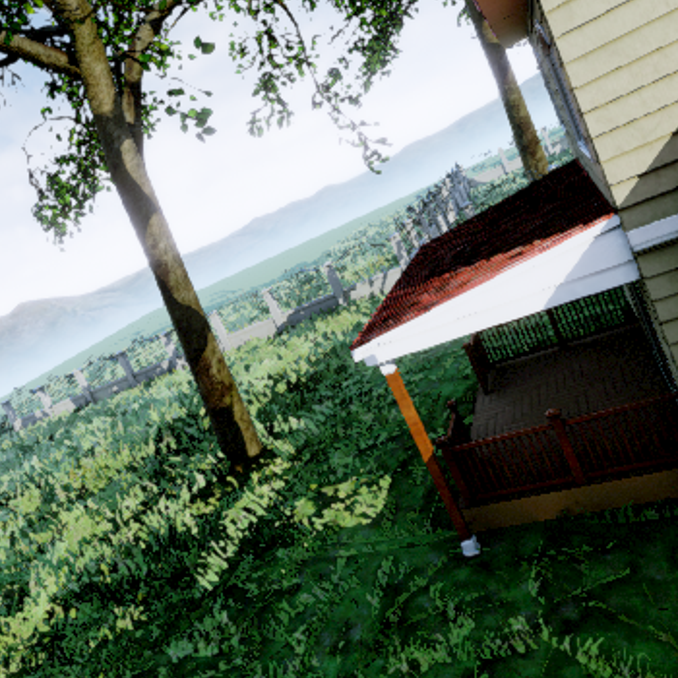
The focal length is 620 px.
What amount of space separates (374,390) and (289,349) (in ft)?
29.6

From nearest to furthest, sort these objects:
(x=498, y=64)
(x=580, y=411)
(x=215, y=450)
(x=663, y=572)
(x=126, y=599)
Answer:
(x=663, y=572) → (x=580, y=411) → (x=126, y=599) → (x=215, y=450) → (x=498, y=64)

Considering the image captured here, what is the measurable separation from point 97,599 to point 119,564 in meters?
0.74

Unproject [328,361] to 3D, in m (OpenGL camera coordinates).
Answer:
(-0.46, -0.71, -19.89)

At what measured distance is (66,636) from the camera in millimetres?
10674

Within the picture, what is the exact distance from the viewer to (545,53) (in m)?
8.26

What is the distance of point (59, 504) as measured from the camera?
16407 mm

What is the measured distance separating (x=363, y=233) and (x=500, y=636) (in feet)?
172

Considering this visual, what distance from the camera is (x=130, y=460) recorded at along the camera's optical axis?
61.2ft

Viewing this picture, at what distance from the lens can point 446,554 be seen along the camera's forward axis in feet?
28.3

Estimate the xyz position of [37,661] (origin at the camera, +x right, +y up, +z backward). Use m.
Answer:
(-5.14, -5.47, -10.01)

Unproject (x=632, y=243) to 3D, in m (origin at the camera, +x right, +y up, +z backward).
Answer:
(2.83, 0.95, -6.50)

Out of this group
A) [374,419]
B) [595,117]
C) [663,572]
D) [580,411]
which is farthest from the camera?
[374,419]

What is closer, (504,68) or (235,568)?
(235,568)

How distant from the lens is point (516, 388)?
1174 cm

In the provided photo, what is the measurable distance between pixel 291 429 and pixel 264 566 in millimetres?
5887

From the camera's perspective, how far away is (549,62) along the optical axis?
8.32 metres

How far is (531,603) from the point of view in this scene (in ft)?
23.7

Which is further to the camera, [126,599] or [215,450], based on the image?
[215,450]

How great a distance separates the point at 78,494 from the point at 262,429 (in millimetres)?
6191

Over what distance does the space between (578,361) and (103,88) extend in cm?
1079

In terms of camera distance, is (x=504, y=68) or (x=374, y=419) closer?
(x=374, y=419)

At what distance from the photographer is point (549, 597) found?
7210 mm
